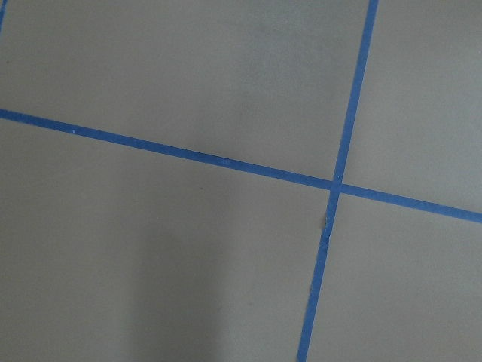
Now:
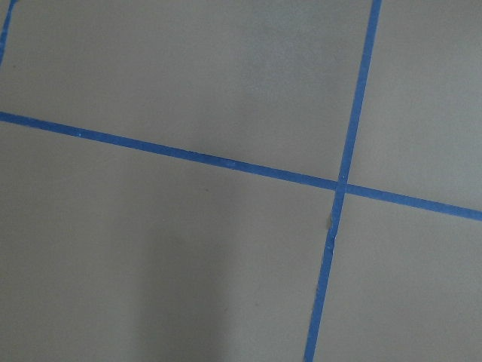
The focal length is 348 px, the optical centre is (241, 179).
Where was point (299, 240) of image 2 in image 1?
[293, 240]
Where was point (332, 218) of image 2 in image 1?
[327, 217]
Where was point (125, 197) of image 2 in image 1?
[119, 195]
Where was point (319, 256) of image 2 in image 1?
[313, 255]
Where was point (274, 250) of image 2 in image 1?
[268, 249]
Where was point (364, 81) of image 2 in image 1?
[359, 81]
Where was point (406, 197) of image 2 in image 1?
[400, 197]
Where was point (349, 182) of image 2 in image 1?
[343, 181]
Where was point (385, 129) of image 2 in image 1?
[380, 129]
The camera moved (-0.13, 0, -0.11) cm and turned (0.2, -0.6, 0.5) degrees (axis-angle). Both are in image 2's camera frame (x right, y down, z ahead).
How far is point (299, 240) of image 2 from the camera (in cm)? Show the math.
Match in image 1: (293, 240)
Lens distortion: small
Corrected for the turn = (293, 240) rotated by (-0.2, 0.6, -0.5) degrees = (297, 241)
Parallax in x = 297 - 299 = -2 px, too small to triangulate
Estimated depth ~ 37.5 cm
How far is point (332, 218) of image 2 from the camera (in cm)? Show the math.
Match in image 1: (327, 217)
Lens distortion: small
Corrected for the turn = (327, 217) rotated by (-0.2, 0.6, -0.5) degrees = (331, 218)
Parallax in x = 331 - 332 = -1 px, too small to triangulate
Estimated depth ~ 37.6 cm
